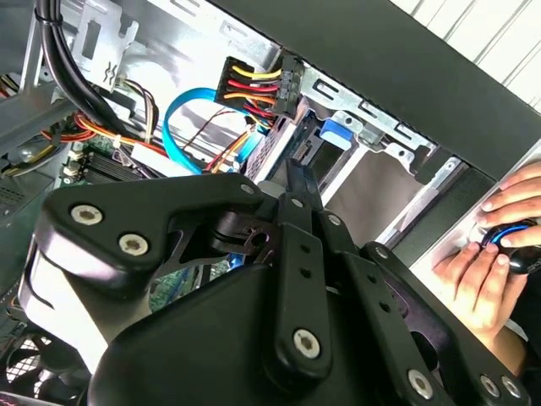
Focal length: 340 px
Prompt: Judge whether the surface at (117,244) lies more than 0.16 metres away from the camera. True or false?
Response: false

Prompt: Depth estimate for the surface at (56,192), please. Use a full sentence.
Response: From where the picture was taken, the surface at (56,192) is about 0.073 metres away.

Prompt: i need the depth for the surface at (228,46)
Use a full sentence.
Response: From the lens, the surface at (228,46) is about 0.144 metres away.

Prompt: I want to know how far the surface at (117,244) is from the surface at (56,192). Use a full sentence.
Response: The distance separating the surface at (117,244) and the surface at (56,192) is roughly 0.019 metres.

